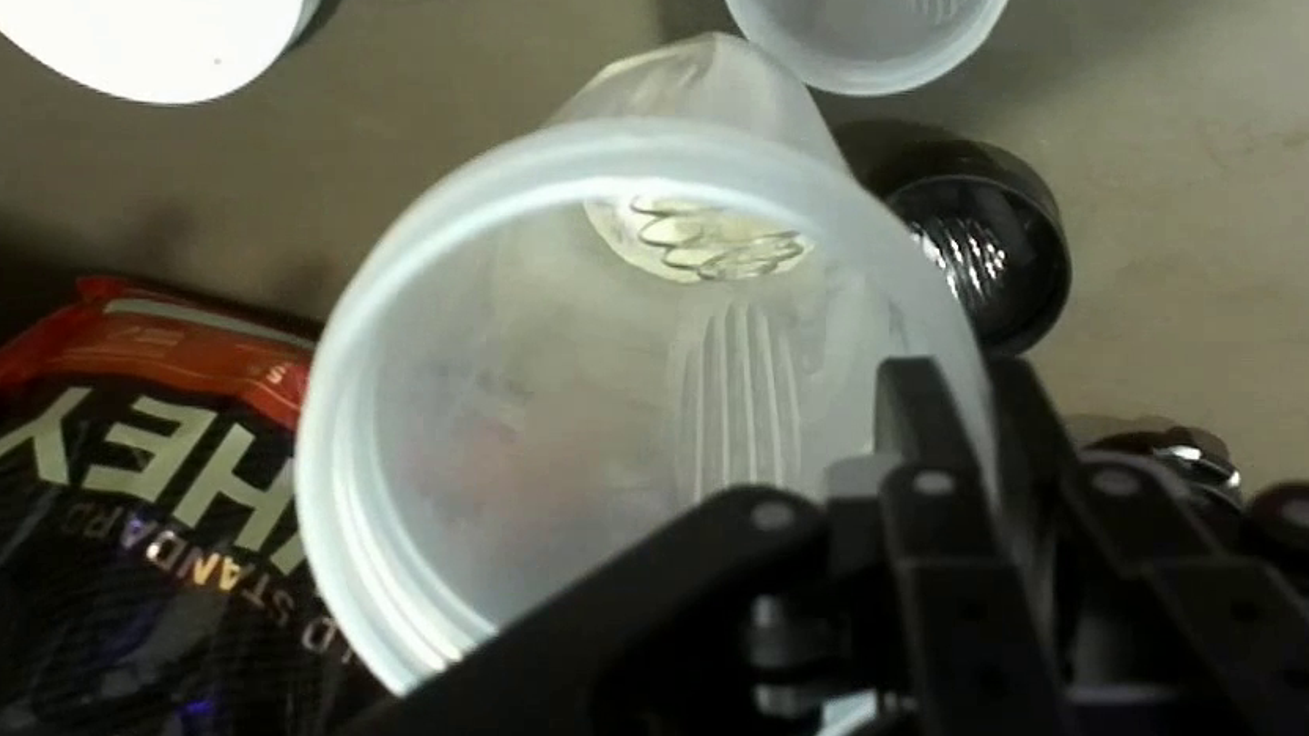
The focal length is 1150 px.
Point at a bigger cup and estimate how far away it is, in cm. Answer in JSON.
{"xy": [523, 444], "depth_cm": 21.1}
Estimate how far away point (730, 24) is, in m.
0.488
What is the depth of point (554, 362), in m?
0.229
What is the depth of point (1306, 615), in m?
0.097
